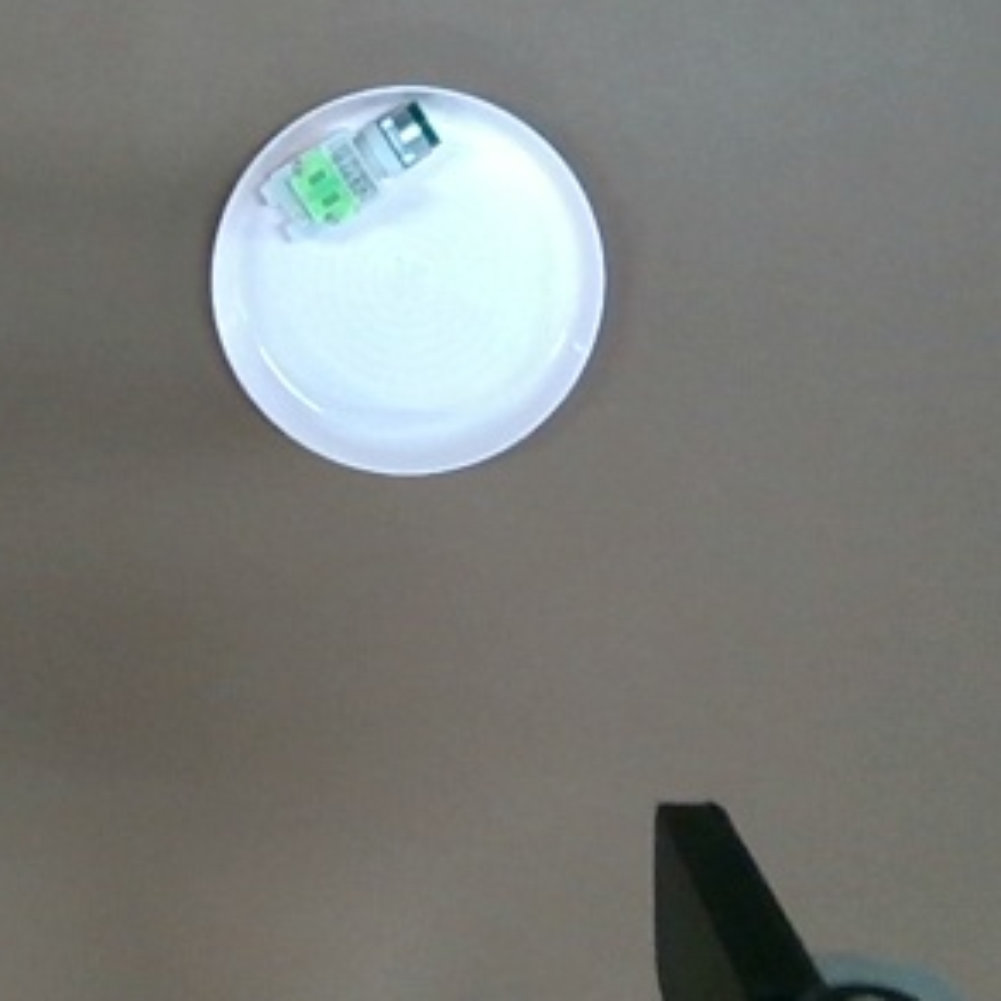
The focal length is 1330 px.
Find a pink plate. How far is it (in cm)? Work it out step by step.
Position in the image: (433, 344)
Endpoints: (210, 281), (605, 281)
Size in pixels = 605 - 210 = 395 px
True size ≈ 18.6 cm
Depth = focal length · true size / size in pixels = 1330 · 18.6 / 395 = 62.6 cm
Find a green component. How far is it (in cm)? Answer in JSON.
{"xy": [341, 186], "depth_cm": 60.6}
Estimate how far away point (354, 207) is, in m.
0.609
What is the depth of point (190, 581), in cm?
67.8
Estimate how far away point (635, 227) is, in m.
0.632
